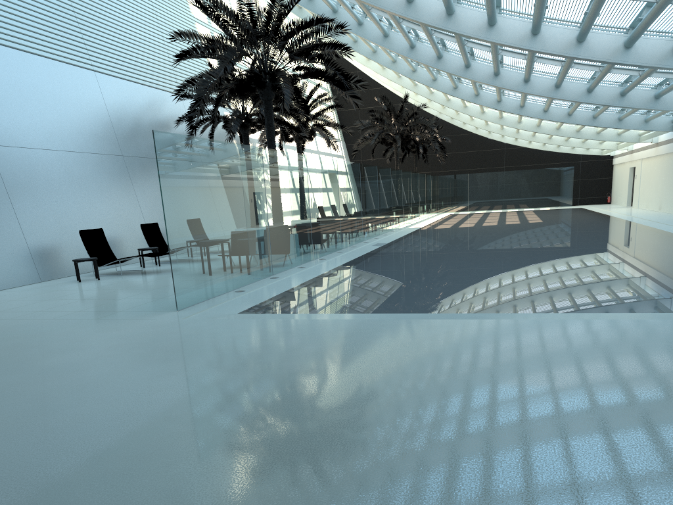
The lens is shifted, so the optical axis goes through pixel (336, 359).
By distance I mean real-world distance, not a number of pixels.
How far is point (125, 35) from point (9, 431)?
19415mm

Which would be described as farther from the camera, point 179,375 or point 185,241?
point 185,241

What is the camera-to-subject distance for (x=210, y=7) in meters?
13.0

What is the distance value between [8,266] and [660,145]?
92.7 ft

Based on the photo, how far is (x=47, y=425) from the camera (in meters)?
4.43

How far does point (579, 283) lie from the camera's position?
31.3 feet

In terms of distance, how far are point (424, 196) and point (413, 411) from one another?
33.2 metres

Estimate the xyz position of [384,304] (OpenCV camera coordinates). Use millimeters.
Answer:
(737, -840, 8741)

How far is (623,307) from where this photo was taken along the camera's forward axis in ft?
24.7

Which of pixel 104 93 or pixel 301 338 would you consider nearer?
pixel 301 338

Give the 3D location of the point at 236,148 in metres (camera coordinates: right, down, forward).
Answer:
(-1.87, -3.95, 10.76)

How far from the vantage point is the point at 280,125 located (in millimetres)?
20517

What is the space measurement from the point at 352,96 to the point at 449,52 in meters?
6.92

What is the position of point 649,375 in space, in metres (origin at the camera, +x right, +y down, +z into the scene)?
(2.58, 0.14, 4.71)

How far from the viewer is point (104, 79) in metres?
17.8

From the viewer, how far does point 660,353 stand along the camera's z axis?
5.29 meters

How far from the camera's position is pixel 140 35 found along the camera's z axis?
20.2 meters

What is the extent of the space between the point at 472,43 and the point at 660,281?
384 inches

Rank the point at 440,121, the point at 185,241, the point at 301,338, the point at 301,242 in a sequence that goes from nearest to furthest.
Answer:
the point at 301,338, the point at 185,241, the point at 301,242, the point at 440,121

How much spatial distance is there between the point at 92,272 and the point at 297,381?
40.7 feet

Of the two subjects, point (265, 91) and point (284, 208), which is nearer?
point (284, 208)

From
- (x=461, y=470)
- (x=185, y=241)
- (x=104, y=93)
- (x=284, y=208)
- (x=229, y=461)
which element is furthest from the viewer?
(x=104, y=93)

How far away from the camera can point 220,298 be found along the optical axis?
9879 millimetres
